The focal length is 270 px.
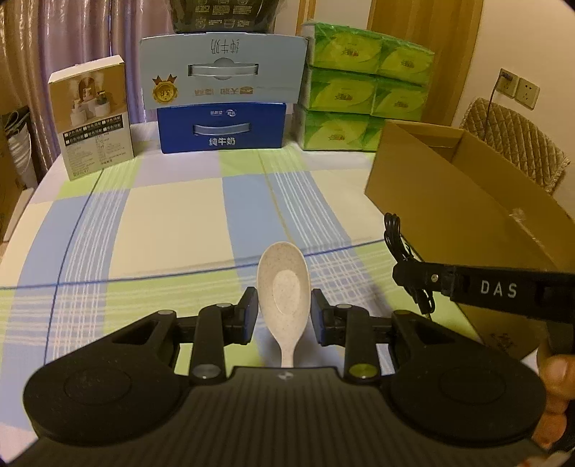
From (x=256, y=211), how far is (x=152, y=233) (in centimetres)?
13.7

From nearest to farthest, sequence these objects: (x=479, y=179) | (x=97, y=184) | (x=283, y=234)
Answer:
(x=283, y=234) < (x=97, y=184) < (x=479, y=179)

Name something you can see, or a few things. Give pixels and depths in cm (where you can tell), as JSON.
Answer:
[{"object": "open cardboard box", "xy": [442, 201], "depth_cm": 26.8}, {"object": "cable", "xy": [395, 237]}, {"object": "checked tablecloth", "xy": [173, 223], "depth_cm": 31.8}, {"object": "speckled white spoon", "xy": [284, 287], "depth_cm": 15.9}, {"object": "small product box", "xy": [93, 119], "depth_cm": 32.2}]

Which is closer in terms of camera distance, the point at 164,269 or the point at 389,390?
the point at 389,390

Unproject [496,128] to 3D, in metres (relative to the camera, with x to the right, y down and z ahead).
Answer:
(0.701, -0.335, 0.633)

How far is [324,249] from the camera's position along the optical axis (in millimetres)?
316

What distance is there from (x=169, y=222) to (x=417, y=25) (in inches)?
32.65

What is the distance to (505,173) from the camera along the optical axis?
0.330 meters

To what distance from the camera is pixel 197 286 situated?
0.845 feet

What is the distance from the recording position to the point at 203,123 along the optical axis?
422 millimetres

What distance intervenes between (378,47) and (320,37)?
4.60 inches

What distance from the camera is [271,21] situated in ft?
1.195

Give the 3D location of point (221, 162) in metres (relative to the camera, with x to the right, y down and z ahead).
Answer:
(-0.107, -0.114, 0.436)

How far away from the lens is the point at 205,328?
0.083 m

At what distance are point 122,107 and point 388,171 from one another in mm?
426

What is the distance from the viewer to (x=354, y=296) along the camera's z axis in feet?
0.889

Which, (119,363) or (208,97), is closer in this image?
(119,363)

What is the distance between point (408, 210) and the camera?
1.072 feet
